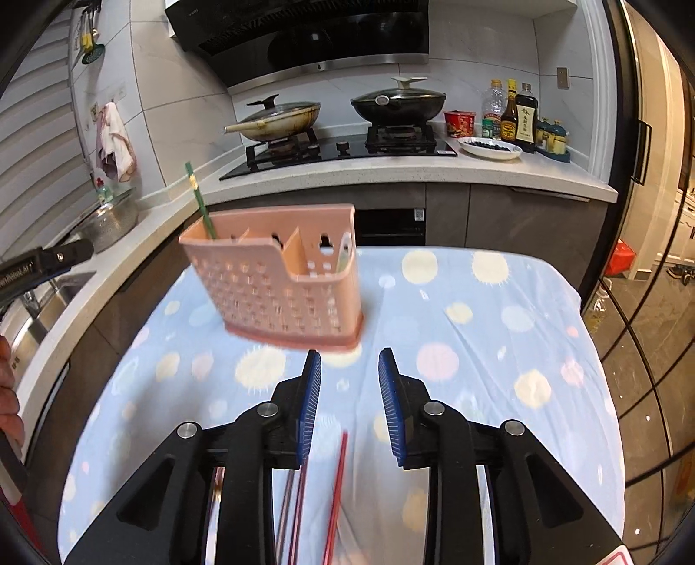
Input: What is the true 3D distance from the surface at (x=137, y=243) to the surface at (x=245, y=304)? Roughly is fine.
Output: Somewhere around 509 mm.
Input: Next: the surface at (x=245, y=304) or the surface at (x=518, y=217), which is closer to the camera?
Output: I'd say the surface at (x=245, y=304).
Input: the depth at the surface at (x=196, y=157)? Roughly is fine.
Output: Maybe 830 mm.
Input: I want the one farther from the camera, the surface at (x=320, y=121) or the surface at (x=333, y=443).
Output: The surface at (x=320, y=121), by depth.
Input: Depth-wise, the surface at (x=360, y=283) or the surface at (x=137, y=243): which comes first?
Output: The surface at (x=360, y=283) sits closer.
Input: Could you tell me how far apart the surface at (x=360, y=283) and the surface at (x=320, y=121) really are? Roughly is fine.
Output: Approximately 1011 mm.
